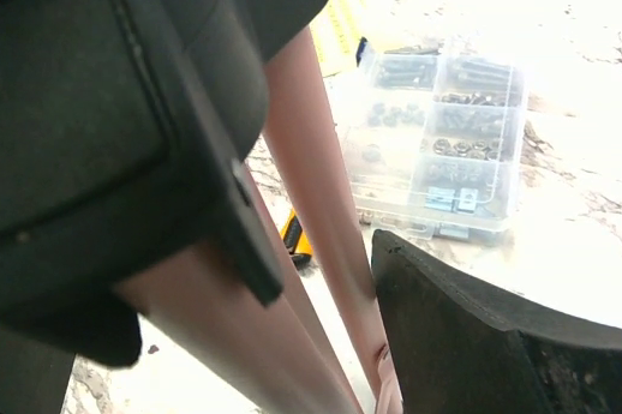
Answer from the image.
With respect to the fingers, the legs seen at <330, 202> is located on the right.
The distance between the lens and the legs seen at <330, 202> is 11.6 centimeters.
